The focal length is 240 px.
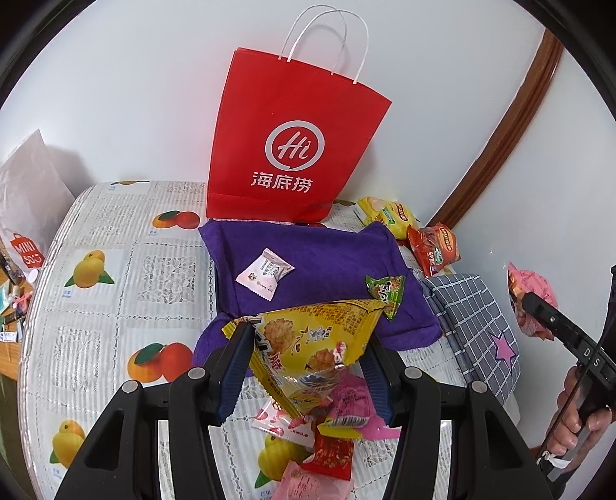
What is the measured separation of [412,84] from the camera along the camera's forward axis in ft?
1.11

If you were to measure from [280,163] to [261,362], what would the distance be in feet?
0.96

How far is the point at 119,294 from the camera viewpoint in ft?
0.78

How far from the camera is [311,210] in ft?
1.39

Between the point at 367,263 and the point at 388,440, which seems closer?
the point at 388,440

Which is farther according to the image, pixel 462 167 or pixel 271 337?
pixel 462 167

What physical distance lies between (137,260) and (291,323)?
28.6cm

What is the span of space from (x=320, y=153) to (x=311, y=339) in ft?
0.98

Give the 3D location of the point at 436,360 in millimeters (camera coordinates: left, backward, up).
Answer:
(-228, -342, -161)

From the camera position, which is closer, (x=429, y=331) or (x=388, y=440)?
(x=388, y=440)

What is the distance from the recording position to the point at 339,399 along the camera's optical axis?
209mm

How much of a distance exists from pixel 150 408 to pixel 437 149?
686mm

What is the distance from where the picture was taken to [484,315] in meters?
0.45

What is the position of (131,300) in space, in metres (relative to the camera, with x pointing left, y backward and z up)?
(0.218, -0.239, -0.042)

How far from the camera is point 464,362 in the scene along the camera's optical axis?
1.118 feet

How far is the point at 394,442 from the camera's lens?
0.23 m

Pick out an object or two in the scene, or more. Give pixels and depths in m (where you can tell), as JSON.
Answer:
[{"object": "small white packet", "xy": [265, 273], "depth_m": 0.317}, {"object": "white bag", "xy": [27, 215]}, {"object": "red paper bag", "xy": [293, 154], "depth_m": 0.314}, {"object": "purple cloth", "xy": [320, 265], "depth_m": 0.386}, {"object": "yellow snack bag", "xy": [312, 346], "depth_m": 0.097}, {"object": "green packet", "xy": [387, 290], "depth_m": 0.345}]

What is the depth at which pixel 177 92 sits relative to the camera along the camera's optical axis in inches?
10.67
